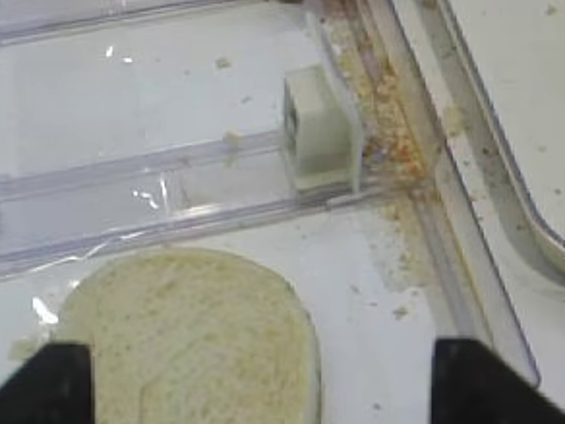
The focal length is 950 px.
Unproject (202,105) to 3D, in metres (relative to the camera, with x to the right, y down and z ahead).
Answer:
(-0.030, -0.039, 0.349)

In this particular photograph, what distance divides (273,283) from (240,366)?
0.029 metres

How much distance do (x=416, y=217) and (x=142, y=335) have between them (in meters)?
0.102

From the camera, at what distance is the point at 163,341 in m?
0.283

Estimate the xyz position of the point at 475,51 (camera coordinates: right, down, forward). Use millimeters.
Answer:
(72, -60, 358)

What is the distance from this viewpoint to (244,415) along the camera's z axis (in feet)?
0.890

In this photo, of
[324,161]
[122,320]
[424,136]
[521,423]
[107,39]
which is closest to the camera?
[521,423]

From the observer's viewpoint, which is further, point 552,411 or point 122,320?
point 122,320

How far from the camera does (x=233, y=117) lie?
1.136ft

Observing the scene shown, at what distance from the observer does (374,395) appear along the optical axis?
0.289 meters

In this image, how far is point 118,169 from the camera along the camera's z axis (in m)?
0.335

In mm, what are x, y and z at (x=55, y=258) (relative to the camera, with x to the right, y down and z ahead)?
(-76, 16, 316)

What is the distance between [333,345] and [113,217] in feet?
0.289

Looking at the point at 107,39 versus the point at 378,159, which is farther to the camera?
the point at 107,39

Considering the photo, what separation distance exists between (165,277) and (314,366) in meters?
0.054

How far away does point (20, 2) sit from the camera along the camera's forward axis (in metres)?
0.379

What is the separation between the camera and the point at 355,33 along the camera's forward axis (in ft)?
1.201

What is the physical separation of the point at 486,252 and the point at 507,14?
0.105 m

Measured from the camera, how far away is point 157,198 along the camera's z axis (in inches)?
12.91

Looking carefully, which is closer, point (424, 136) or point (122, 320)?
point (122, 320)

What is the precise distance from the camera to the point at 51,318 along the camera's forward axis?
304 millimetres

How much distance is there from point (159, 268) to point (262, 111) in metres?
0.082

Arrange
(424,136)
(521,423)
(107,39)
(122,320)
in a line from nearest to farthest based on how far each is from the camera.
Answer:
(521,423), (122,320), (424,136), (107,39)
